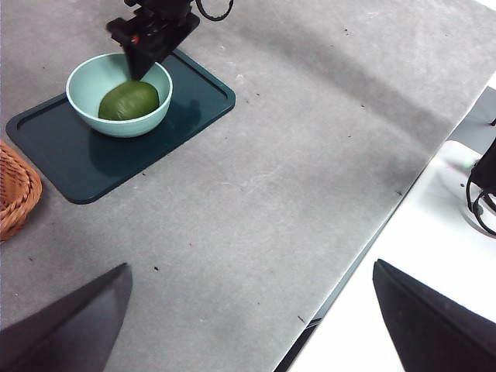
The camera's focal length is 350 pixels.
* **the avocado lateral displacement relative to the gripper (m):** 0.15 left
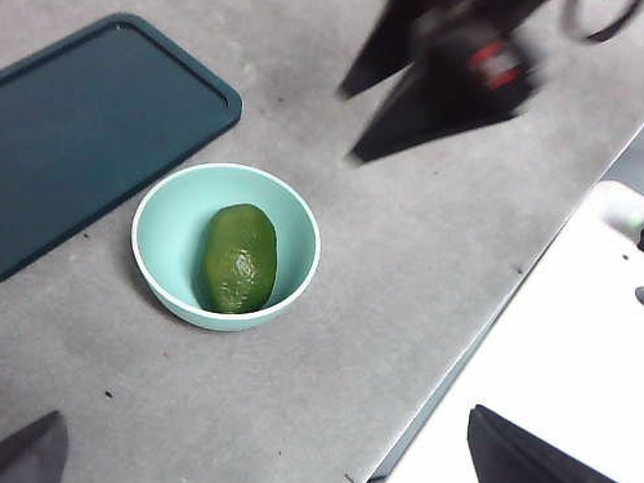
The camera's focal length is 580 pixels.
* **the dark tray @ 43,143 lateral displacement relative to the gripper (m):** 0.18 left
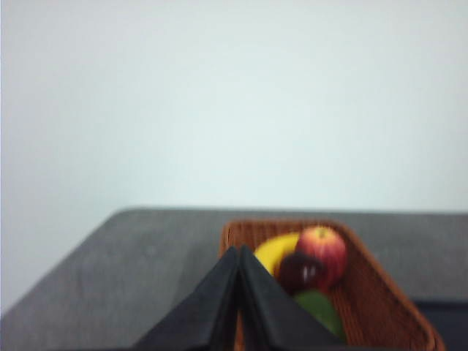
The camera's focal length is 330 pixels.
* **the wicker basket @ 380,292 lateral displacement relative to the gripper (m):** 0.15 right
